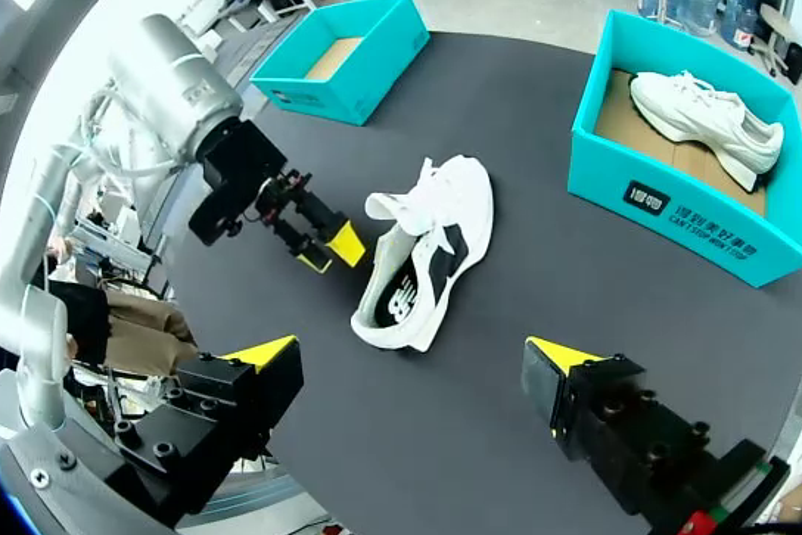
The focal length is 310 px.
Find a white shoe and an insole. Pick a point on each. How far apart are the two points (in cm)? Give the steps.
White shoe: at (441, 235), depth ≈ 38.6 cm
Insole: at (398, 298), depth ≈ 40.8 cm
Gap in the image plane ≈ 10.1 cm
Depth gap = 40.8 − 38.6 = 2.2 cm
Total distance = √(gap in the image plane² + depth gap²) = √(10.1² + 2.2²) = 10.3 cm
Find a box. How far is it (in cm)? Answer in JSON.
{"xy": [671, 190], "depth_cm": 25.3}
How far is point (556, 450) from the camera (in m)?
0.292
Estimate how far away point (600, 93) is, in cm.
38.5
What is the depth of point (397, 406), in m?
0.395
